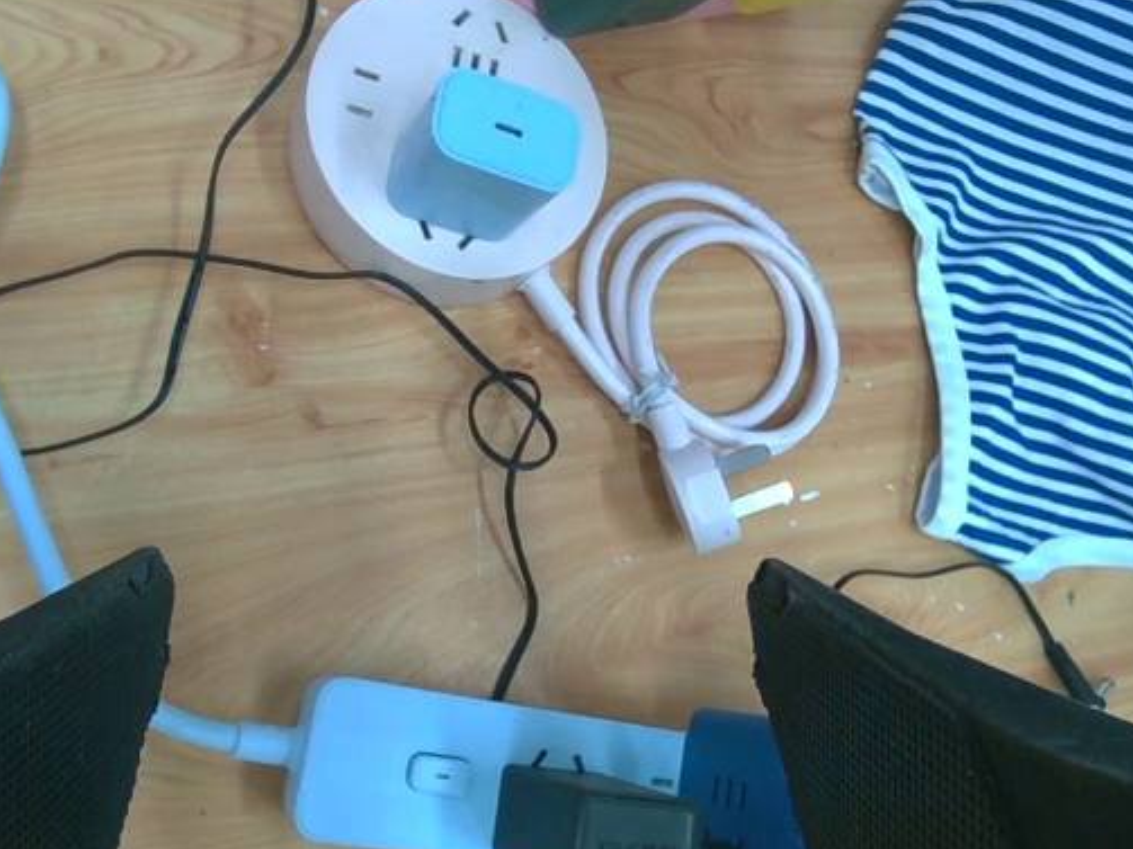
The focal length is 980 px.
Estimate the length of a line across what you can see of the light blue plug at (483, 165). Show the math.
Actual size ≈ 4.6 cm
Edge pixels: (461, 232), (511, 83)
Apparent size = sqrt((511 - 461)^2 + (232 - 83)^2) = 157 px
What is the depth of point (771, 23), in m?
0.39
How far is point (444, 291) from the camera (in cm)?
31.0
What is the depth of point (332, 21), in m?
0.33
